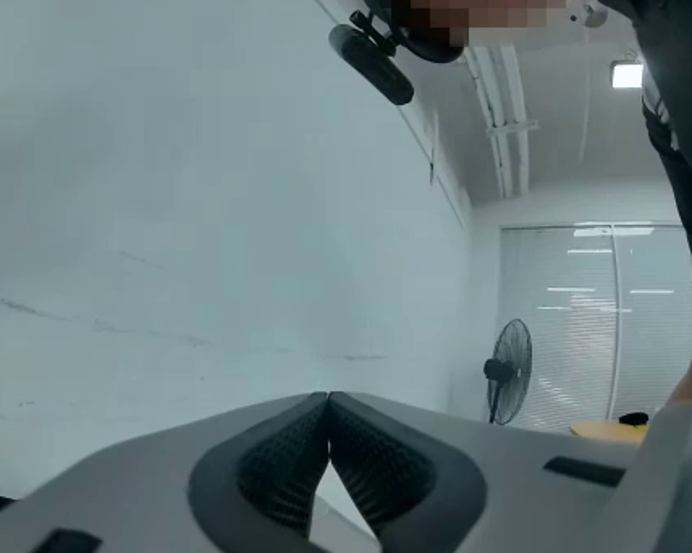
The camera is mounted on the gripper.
In camera coordinates, point (x=286, y=314) has a depth of fifty-one centimetres.
Comparing point (x=135, y=156) with point (x=506, y=193), the nearer to the camera is point (x=135, y=156).
Measured point to point, point (x=544, y=199) and point (x=135, y=156) are two hundred ninety-eight centimetres apart.
Point (x=317, y=329) is at a depth of fifty-nine centimetres.
In camera coordinates, point (x=160, y=110) has a depth of twenty-eight centimetres.
Relative to the camera, point (x=544, y=199) sits at a depth of two hundred six centimetres.
